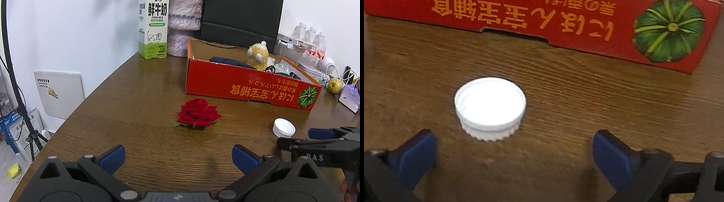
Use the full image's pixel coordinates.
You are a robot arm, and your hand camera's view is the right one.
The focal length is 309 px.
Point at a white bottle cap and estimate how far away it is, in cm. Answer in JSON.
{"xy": [490, 114], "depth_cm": 16.9}
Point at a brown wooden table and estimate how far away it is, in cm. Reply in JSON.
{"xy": [722, 137], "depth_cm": 17.9}
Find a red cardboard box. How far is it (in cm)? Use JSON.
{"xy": [536, 17], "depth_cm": 24.2}
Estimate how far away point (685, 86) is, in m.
0.22
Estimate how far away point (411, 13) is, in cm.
27.2
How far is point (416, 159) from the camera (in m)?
0.11
